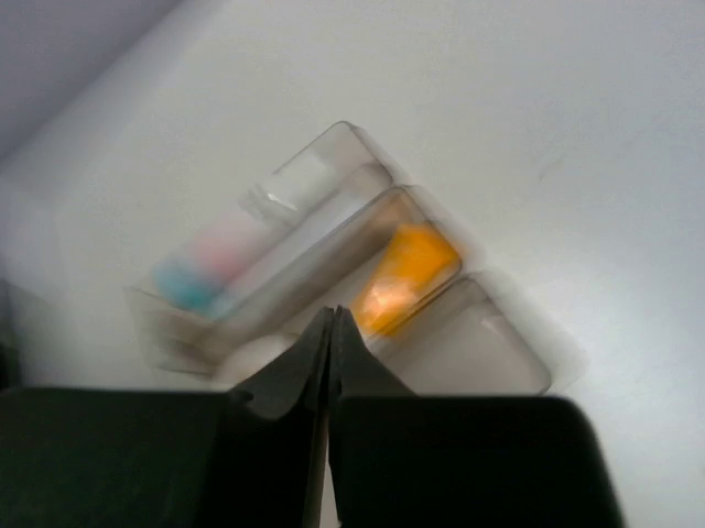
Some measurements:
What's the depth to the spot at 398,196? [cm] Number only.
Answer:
34.8
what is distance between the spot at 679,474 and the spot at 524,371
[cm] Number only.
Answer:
9.4
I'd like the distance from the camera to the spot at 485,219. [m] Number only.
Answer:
0.324
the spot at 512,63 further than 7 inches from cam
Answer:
yes
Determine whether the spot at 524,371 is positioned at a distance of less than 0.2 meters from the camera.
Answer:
no
